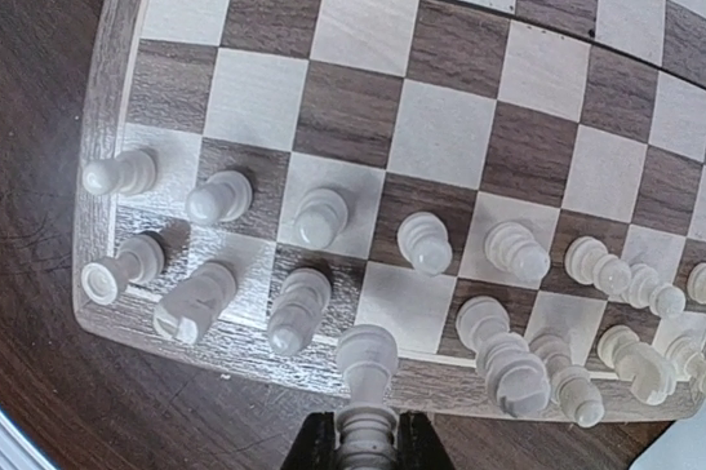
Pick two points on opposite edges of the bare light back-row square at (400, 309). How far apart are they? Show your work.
Real size ≈ 3.0 cm
Edge pixels: (360, 300), (446, 319)
Size in the image = √((446 - 360)² + (319 - 300)²) = 88 px
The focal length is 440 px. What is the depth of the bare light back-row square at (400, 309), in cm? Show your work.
Depth = focal length · real size / size in the image = 440 · 3.0 / 88 = 15.0 cm
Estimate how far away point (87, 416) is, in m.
0.184
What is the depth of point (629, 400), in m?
0.150
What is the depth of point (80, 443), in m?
0.187
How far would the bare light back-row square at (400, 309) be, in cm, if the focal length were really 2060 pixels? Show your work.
Depth = focal length · real size / size in the image = 2060 · 3.0 / 88 = 70.2 cm
